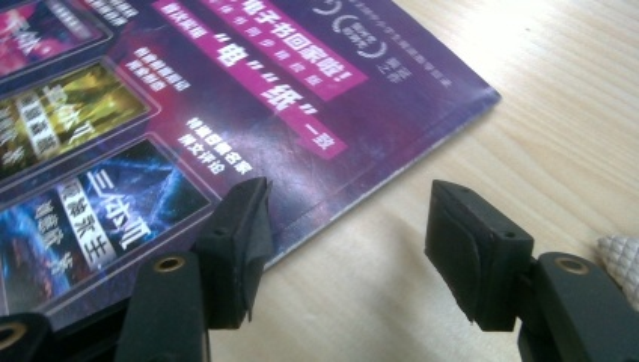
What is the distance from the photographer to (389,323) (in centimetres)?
10.4

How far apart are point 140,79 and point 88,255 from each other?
72 mm

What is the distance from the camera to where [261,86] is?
0.443ft

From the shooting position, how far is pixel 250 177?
117 millimetres

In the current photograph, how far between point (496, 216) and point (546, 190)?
0.07 m

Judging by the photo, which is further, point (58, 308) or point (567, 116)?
point (567, 116)

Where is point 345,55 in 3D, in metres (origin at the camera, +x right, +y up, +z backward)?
(0.012, 0.056, -0.145)

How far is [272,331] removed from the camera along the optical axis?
0.334 ft

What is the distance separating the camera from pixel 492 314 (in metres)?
0.07

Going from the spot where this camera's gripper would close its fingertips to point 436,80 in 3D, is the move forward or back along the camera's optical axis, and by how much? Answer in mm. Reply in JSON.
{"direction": "forward", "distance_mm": 30}

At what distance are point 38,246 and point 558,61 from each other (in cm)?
22.8

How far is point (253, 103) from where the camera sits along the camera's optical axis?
131 millimetres

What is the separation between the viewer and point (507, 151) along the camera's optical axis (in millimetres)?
135

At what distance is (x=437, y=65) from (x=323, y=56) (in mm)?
52

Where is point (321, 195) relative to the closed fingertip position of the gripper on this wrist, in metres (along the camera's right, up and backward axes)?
(-0.008, 0.001, -0.004)

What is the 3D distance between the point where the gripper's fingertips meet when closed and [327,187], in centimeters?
0.9

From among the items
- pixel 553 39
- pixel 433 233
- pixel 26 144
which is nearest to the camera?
pixel 433 233

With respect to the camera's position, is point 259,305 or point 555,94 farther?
point 555,94

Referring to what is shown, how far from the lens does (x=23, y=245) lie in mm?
103

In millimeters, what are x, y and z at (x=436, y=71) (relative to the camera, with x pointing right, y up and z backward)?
(52, 49, -145)

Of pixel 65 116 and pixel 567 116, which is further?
pixel 567 116

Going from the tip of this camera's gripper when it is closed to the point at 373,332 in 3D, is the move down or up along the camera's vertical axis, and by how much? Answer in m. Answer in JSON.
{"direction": "down", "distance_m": 0.041}

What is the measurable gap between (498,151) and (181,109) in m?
0.13

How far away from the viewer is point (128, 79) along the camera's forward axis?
13.3cm

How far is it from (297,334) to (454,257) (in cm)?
5.4

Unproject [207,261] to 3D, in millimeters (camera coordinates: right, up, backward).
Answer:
(-22, -16, -66)

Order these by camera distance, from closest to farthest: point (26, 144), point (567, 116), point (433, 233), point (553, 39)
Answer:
1. point (433, 233)
2. point (26, 144)
3. point (567, 116)
4. point (553, 39)
